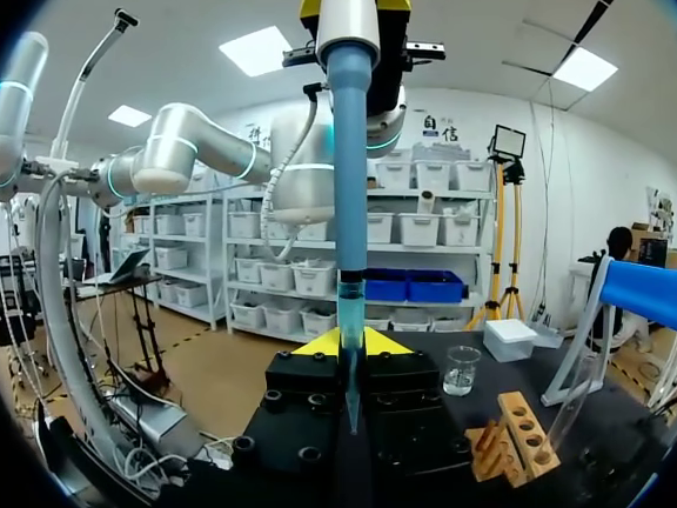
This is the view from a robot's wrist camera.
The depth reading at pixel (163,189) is 0.39 meters.
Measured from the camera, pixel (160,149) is 0.35 meters away.
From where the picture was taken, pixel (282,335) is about 2.13 meters away.
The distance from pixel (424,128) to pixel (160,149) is 2.40 meters.
